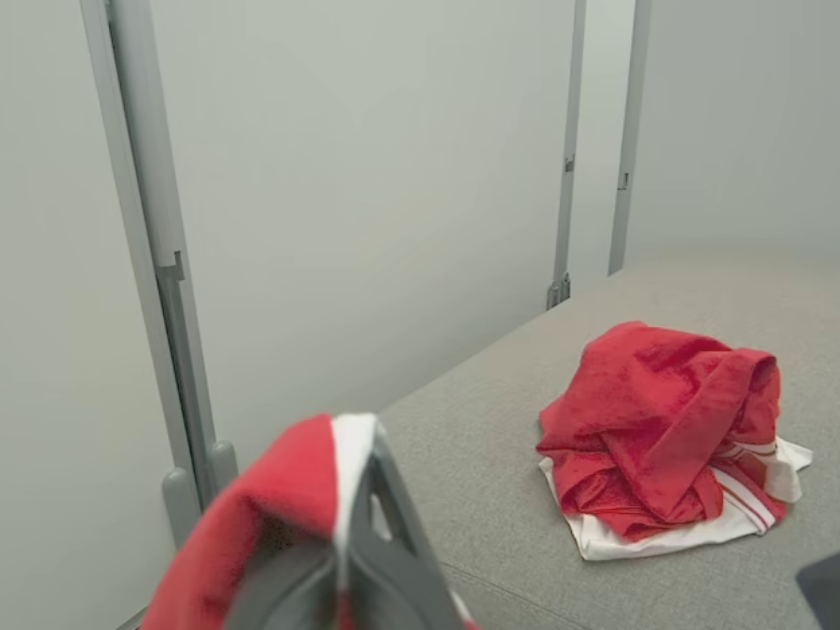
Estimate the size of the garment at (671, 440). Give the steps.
Real size ≈ 15.8 cm
Opposite edges: (648, 326), (693, 544)
Size in the image = √((693 − 648)² + (544 − 326)²) = 223 px
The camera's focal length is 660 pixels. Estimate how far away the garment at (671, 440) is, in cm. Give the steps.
Depth = focal length × real size / size in the image = 660 × 15.8 / 223 = 46.8 cm
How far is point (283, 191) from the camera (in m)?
0.860
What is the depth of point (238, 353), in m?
0.872
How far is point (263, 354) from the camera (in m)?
0.908
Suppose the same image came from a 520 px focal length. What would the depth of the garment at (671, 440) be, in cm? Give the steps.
Depth = focal length × real size / size in the image = 520 × 15.8 / 223 = 36.8 cm
